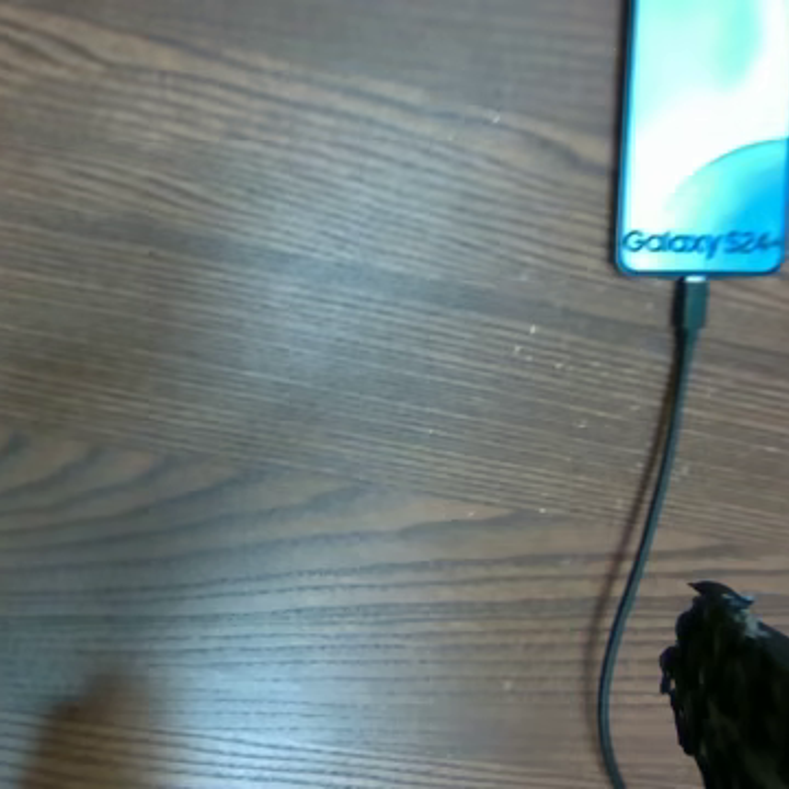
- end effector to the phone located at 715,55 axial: 0.251m
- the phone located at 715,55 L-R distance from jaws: Right 0.174m
